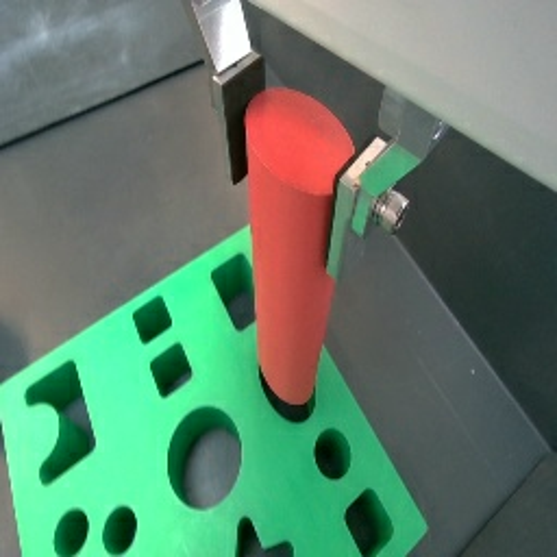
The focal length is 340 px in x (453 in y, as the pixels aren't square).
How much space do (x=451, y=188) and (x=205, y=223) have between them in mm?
253

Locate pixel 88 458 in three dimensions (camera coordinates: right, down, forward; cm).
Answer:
(-13.1, 9.6, 23.9)

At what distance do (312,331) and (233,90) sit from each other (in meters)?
0.10

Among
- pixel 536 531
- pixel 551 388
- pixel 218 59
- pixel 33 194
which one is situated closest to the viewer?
pixel 218 59

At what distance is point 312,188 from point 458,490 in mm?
264

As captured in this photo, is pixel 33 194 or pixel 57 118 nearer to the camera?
pixel 33 194

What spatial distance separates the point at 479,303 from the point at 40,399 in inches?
15.32

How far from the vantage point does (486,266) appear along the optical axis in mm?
301

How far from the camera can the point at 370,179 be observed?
4.28 inches

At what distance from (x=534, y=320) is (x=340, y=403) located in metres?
0.17

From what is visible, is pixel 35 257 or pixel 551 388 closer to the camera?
pixel 551 388

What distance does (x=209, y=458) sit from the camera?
286 millimetres

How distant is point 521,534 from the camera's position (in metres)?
0.25

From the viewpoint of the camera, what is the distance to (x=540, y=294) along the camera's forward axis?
269 millimetres

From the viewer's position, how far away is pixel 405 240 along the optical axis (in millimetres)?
373

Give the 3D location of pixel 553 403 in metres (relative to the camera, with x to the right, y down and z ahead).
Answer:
(0.236, 0.079, 0.282)

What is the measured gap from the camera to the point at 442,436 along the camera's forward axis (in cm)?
29.7

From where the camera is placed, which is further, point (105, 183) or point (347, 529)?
point (105, 183)

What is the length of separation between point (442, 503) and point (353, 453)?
3.85 inches

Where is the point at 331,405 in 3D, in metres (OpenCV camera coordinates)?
(0.045, 0.072, 0.257)

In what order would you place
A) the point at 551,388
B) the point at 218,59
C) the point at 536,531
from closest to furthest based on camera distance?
the point at 218,59, the point at 536,531, the point at 551,388

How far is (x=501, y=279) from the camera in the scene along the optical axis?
0.959 ft

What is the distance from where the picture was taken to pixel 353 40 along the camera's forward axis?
0.259ft
